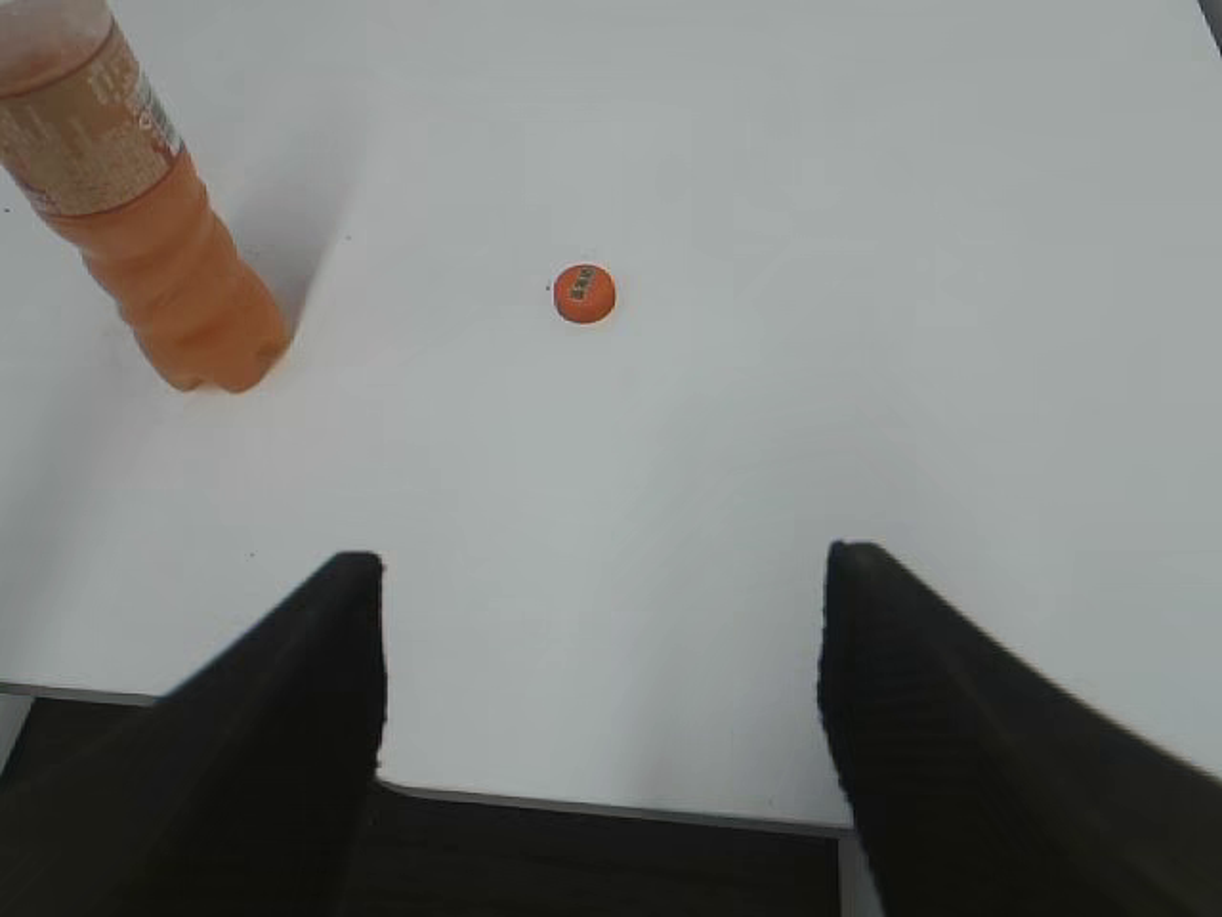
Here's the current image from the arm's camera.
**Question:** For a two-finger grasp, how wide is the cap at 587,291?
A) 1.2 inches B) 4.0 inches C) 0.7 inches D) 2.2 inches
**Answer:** A)

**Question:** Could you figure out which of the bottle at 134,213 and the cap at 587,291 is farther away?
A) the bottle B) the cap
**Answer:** B)

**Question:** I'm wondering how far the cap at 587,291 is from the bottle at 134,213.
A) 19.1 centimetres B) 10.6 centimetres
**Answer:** A)

